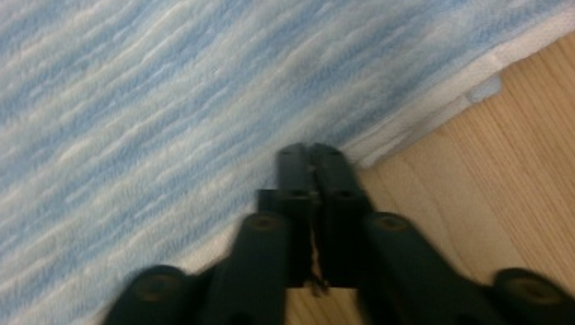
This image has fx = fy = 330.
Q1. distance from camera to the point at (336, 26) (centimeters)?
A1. 11.9

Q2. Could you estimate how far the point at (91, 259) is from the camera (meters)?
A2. 0.115

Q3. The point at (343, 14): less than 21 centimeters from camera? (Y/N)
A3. Y

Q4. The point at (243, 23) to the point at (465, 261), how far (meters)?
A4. 0.121

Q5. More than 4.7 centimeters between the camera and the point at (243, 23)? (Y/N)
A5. Y

